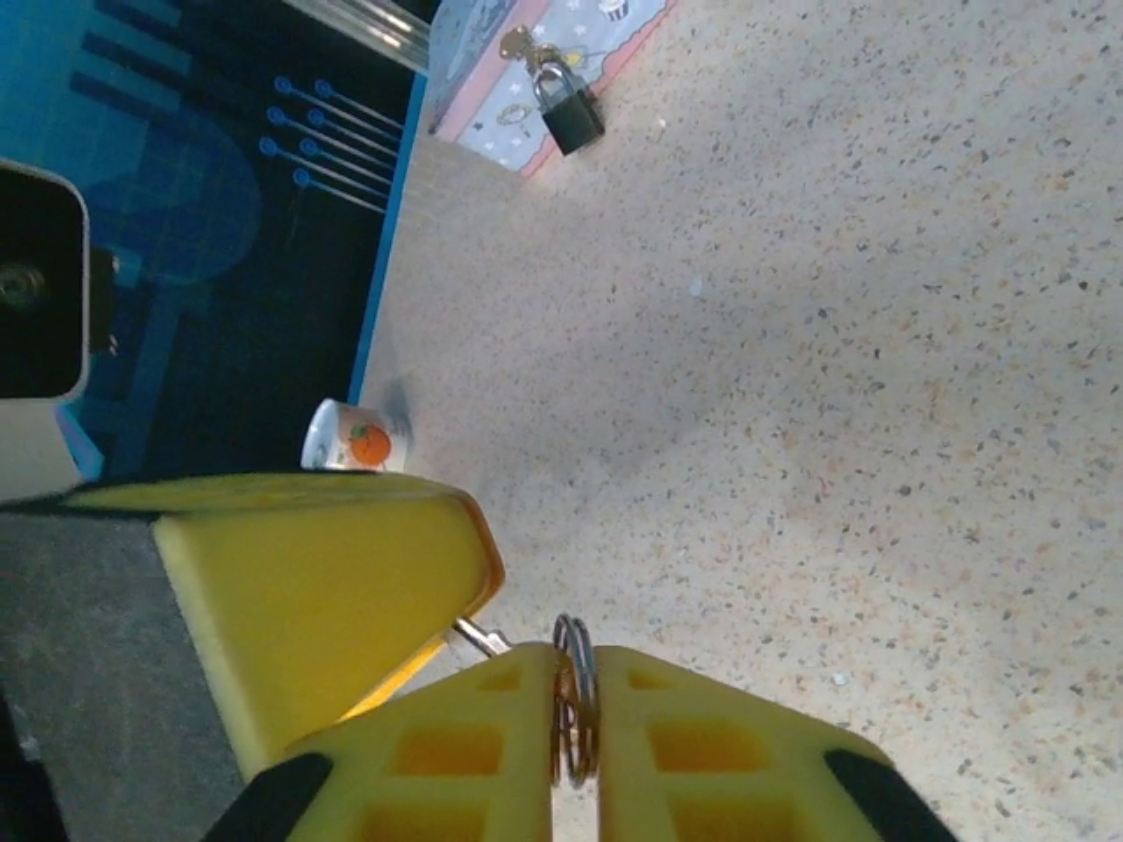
Sanity check: how long is the padlock really?
Options: 91 mm | 53 mm
53 mm
How wide should I open the fingers to get around the padlock?
Options: 16 mm | 30 mm
30 mm
